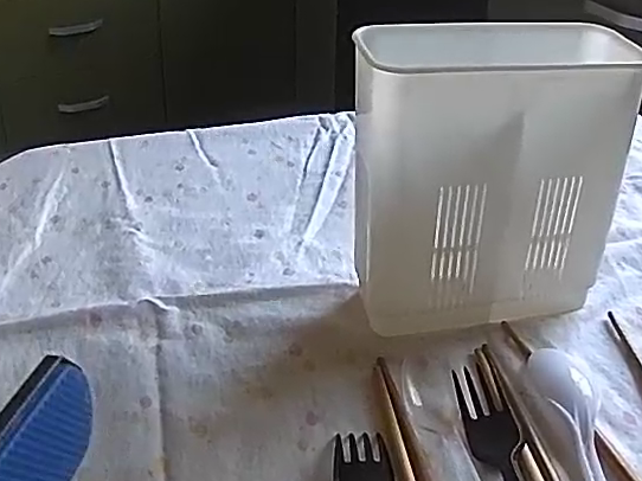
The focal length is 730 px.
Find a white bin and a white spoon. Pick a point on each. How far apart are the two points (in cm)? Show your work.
White bin: pixel (492, 132), depth ~ 33.9 cm
White spoon: pixel (558, 378), depth ~ 34.8 cm
Difference in the image plane ~ 12.7 cm
Depth difference = 34.8 - 33.9 = 0.9 cm
Distance = sqrt(difference in the image plane**2 + depth difference**2) = sqrt(12.7**2 + 0.9**2) = 12.7 cm
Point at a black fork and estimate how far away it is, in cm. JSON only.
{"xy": [492, 431], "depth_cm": 32.5}
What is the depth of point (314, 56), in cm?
201.3
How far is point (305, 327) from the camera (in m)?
0.40
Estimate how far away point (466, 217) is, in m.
0.36
